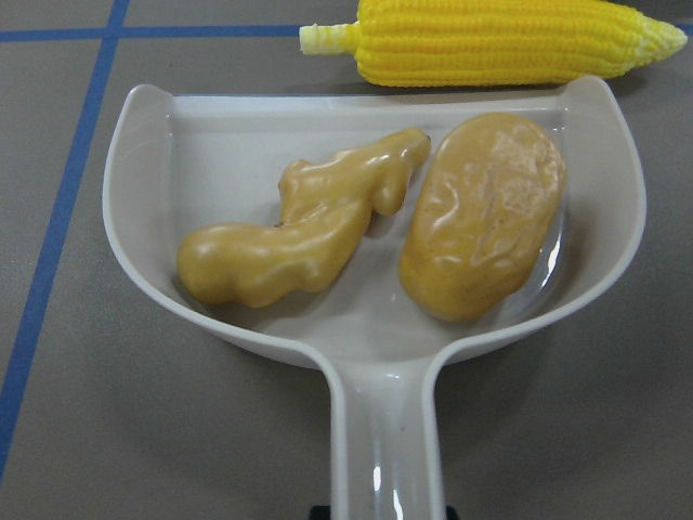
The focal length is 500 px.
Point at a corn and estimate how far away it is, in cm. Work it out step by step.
Pixel: (405, 42)
Edges: (301, 43), (684, 43)
Size in the image = 684 − 301 = 383 px
Actual size ≈ 20.9 cm
Distance from the camera = focal length × actual size ÷ size in the image = 500 × 20.9 ÷ 383 = 27.3 cm
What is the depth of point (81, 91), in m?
0.29
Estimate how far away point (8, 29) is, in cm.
31.5
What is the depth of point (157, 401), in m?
0.21
